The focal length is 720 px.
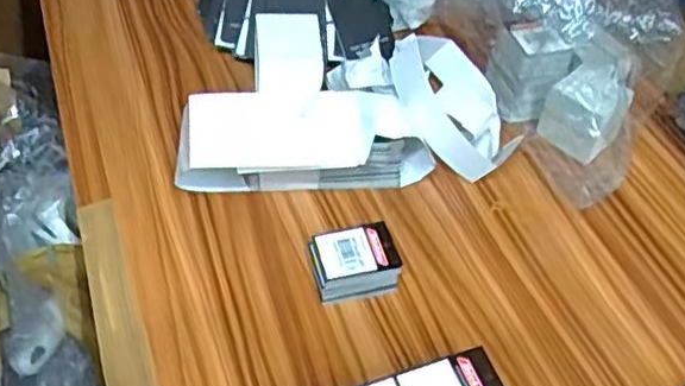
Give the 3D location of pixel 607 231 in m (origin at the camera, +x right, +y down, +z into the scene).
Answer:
(0.185, 0.027, 0.505)

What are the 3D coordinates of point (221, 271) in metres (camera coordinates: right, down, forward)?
(-0.082, 0.053, 0.486)

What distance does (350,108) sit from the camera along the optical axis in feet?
1.560

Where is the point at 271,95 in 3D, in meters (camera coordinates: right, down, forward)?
(-0.047, -0.064, 0.474)

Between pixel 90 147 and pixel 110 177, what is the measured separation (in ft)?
0.159

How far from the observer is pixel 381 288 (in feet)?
1.516

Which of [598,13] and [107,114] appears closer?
[598,13]

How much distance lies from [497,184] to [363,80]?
0.423 ft

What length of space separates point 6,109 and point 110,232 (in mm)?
206

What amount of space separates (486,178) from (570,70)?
10.5 centimetres

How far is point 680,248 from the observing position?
1.651 feet

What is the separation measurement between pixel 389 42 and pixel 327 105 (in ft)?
0.561

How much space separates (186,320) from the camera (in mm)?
456

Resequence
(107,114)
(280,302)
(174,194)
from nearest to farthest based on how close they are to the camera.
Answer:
(280,302) → (174,194) → (107,114)

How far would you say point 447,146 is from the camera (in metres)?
0.526

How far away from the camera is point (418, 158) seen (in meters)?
0.514

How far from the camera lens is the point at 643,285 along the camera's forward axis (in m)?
0.487

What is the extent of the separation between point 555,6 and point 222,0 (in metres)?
0.283

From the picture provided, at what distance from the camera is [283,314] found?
0.464m

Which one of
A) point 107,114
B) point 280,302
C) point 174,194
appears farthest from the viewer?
point 107,114

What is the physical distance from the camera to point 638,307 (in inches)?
18.84
